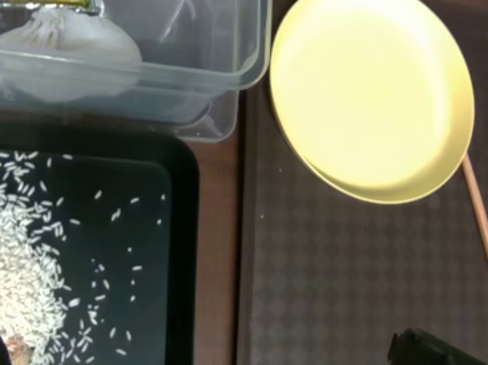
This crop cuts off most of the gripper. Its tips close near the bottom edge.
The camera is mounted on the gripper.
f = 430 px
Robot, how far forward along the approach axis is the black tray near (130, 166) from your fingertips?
roughly 8.4 inches
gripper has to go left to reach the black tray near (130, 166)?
yes
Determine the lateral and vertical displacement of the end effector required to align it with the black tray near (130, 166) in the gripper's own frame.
1.8 inches left, 1.5 inches down
